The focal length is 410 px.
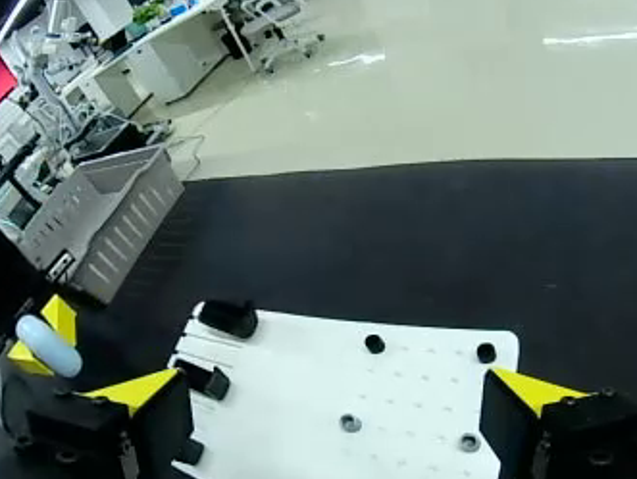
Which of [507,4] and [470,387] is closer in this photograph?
[470,387]

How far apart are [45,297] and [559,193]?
45.7 cm

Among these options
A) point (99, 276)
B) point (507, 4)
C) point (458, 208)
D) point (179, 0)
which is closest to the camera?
point (458, 208)

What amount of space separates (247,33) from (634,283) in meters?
3.36

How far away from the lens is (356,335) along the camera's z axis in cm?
30.1

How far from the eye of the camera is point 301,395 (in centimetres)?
28.6

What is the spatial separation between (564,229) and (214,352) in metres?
0.31

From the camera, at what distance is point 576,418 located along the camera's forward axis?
0.06m

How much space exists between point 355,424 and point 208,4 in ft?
11.65

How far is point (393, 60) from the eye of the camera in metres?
2.36

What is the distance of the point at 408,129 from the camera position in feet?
5.90

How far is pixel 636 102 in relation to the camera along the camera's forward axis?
4.016 ft

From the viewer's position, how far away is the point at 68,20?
2.14m

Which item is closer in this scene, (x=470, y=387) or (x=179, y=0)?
(x=470, y=387)

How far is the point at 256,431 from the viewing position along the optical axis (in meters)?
0.28

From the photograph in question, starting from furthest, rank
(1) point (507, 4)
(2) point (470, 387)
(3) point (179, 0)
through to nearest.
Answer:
(3) point (179, 0) > (1) point (507, 4) > (2) point (470, 387)

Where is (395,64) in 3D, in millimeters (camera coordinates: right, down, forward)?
(460, -1077, 2309)

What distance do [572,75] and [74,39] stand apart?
10.221 feet

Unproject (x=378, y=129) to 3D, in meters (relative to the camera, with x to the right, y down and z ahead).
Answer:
(0.283, -0.529, 1.899)

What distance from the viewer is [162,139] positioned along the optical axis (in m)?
3.05

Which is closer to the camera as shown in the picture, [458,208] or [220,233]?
[458,208]

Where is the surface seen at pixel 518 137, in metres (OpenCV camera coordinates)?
(0.781, -0.403, 1.430)

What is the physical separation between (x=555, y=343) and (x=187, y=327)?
323mm
